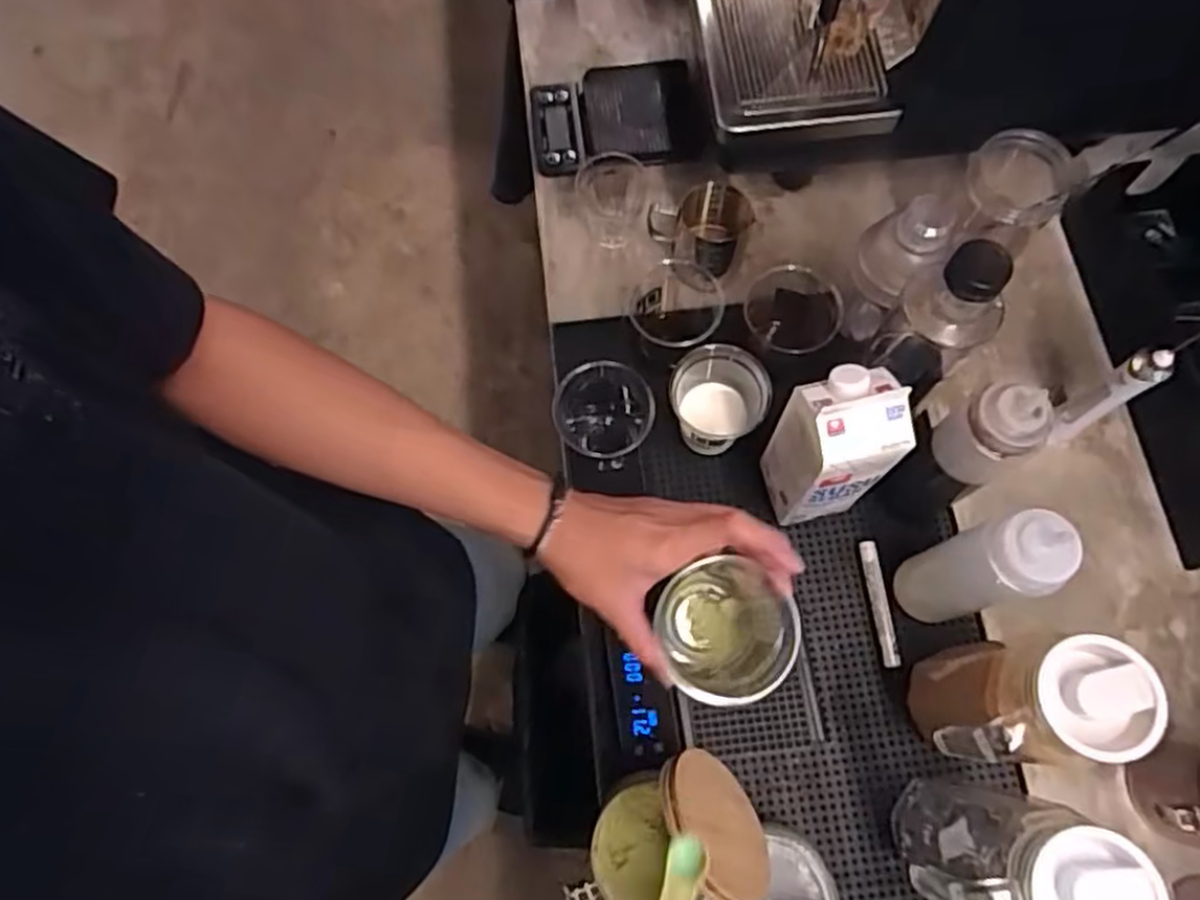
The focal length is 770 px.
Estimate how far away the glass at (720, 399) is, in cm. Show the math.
Endpoints: (719, 343), (719, 455)
Actual size: about 11.0 cm
Size in pixels = 455 - 343 = 112 px
Distance = focal length * actual size / size in pixels = 770 * 11.0 / 112 = 75.6 cm
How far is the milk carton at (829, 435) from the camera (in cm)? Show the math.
Endpoints: (837, 365), (837, 513)
Actual size: about 12.7 cm
Size in pixels = 513 - 365 = 148 px
Distance = focal length * actual size / size in pixels = 770 * 12.7 / 148 = 66.1 cm
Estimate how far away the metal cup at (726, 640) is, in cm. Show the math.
Endpoints: (726, 554), (726, 707)
Actual size: about 10.7 cm
Size in pixels = 707 - 554 = 153 px
Distance = focal length * actual size / size in pixels = 770 * 10.7 / 153 = 53.8 cm
